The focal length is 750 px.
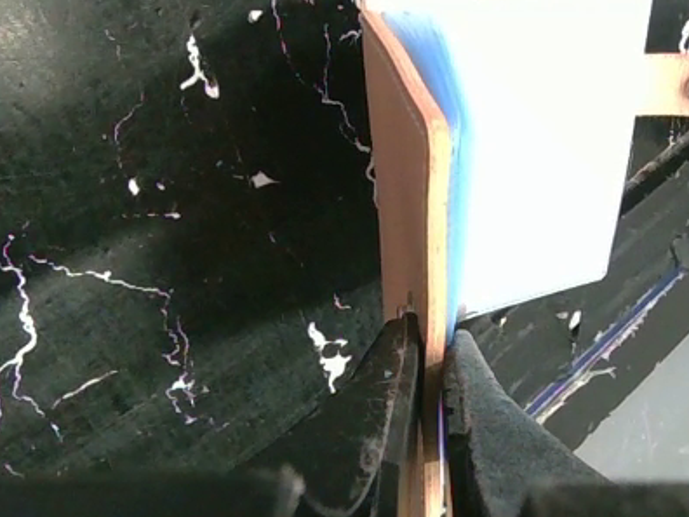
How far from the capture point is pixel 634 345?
0.382 m

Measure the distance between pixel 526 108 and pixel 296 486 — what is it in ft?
0.522

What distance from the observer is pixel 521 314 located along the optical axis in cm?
30.9

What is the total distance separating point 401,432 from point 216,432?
0.148 metres

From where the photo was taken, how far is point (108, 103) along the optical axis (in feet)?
0.570

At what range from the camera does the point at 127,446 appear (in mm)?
213

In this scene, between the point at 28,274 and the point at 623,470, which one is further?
the point at 623,470

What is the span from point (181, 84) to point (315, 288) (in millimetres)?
77

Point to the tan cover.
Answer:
[406, 190]

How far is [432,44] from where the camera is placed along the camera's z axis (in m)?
0.167

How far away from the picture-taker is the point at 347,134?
0.710 ft

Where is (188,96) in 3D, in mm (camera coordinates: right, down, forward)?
(-36, -39, 184)

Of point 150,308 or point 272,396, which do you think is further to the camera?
point 272,396

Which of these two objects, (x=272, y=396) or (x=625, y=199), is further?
(x=625, y=199)

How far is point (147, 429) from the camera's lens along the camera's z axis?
21.4 centimetres

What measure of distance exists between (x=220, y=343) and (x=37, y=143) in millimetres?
76

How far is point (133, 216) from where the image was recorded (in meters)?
0.188

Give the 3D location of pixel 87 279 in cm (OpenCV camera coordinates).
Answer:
(-6.0, 0.5, 18.7)
